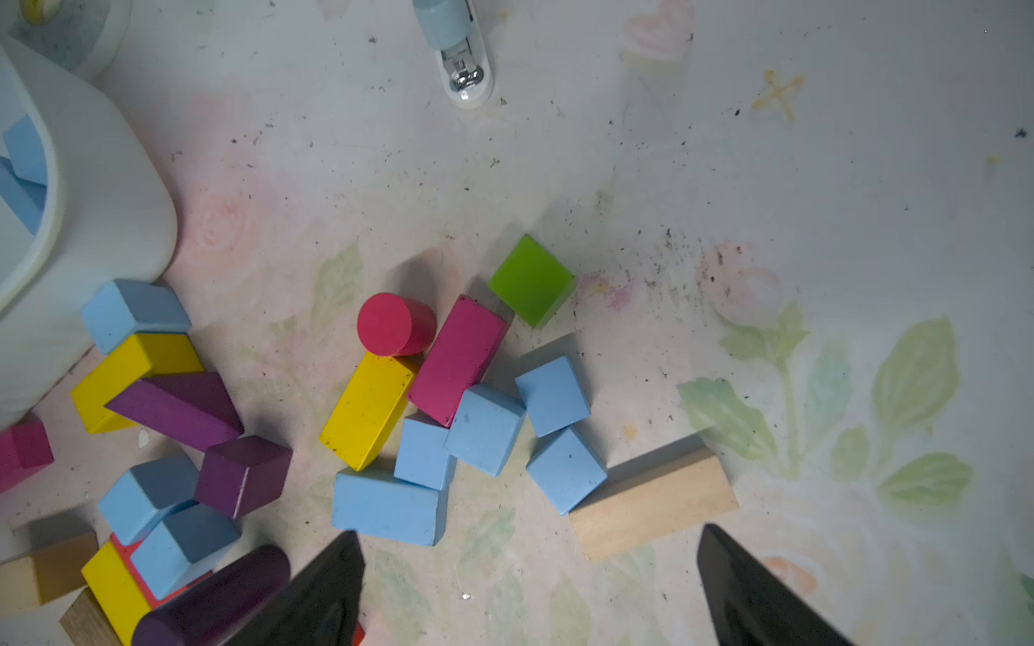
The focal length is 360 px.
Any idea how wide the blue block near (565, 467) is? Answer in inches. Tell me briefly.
Side to side, the width of the blue block near (565, 467) is about 1.2 in.
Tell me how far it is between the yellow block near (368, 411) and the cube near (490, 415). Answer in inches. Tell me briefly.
The distance of the yellow block near (368, 411) from the cube near (490, 415) is about 2.9 in.
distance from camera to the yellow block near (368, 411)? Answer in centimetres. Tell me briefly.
In this image, the depth of the yellow block near (368, 411) is roughly 19.6 cm.
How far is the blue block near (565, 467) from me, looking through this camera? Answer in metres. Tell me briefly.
Along the camera's viewing axis, the blue block near (565, 467) is 0.178 m out.
